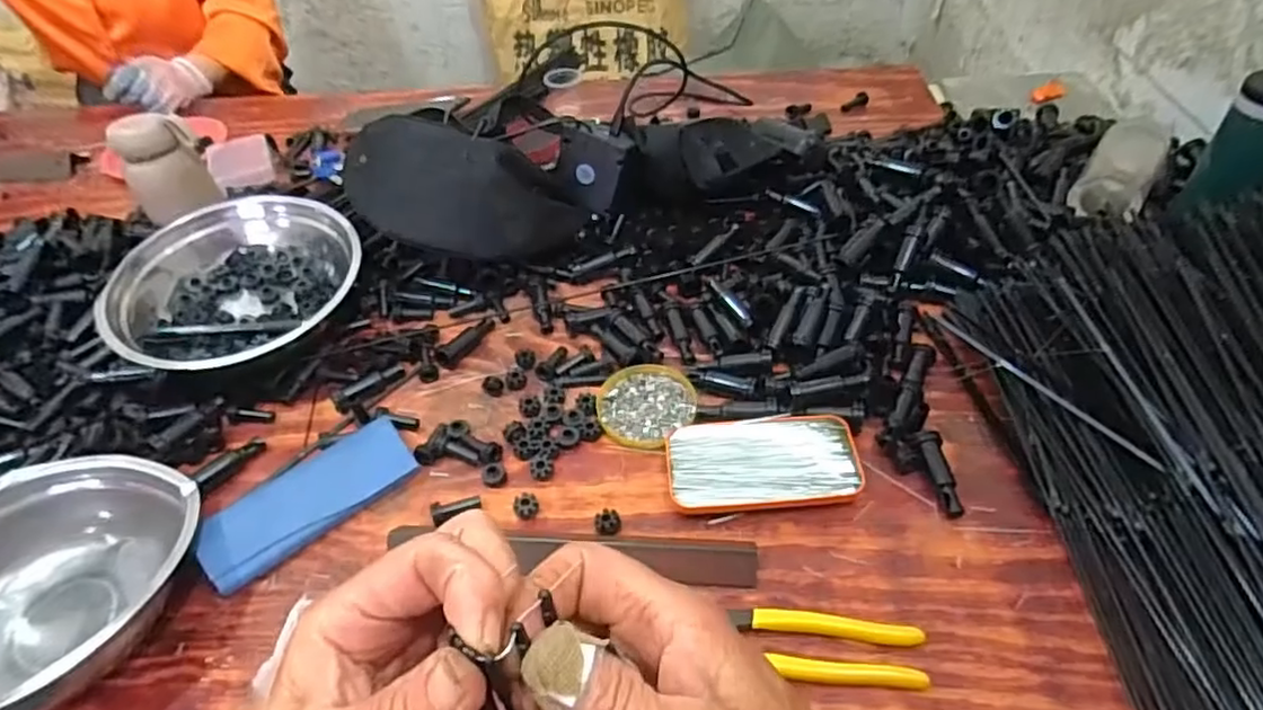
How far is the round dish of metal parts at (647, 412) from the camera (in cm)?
60.4
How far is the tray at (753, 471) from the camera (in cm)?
54.1
